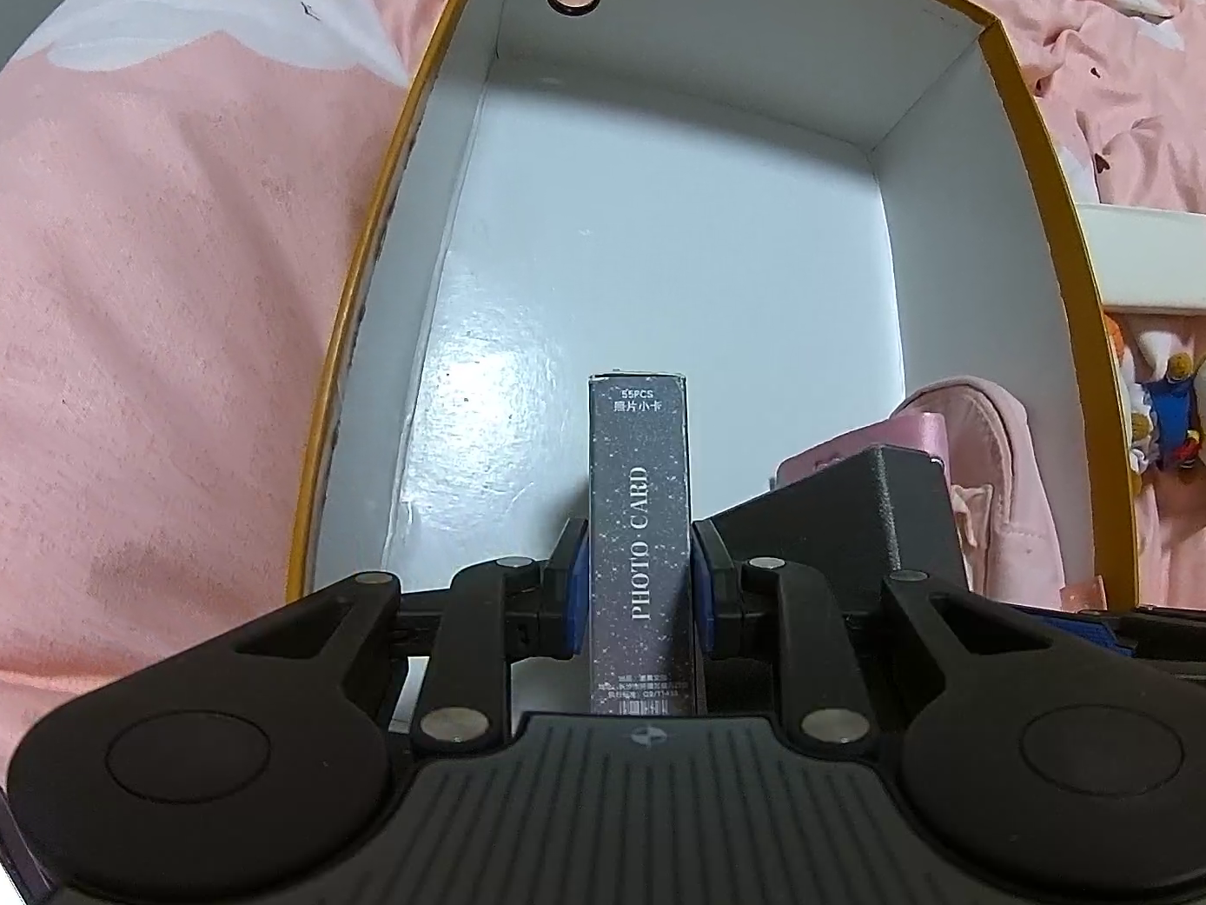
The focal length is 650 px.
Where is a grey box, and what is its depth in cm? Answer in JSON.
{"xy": [642, 587], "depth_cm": 12.5}
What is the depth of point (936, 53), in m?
0.262
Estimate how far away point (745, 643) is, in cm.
10.0
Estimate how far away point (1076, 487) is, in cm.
17.3
